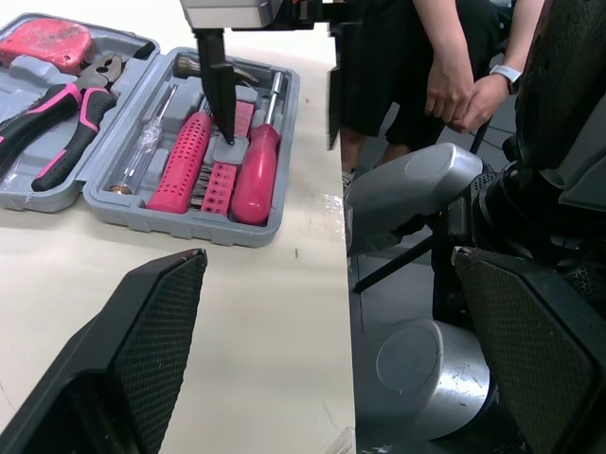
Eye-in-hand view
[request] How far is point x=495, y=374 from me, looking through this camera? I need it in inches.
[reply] About 3.3 inches.
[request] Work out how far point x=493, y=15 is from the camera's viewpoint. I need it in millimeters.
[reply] About 846 millimeters.
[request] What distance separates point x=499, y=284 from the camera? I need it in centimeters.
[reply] About 8.0 centimeters.
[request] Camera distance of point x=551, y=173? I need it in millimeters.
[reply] About 211 millimeters.
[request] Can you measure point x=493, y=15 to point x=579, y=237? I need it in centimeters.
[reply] About 82.2 centimeters.
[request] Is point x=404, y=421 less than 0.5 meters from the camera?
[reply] Yes.
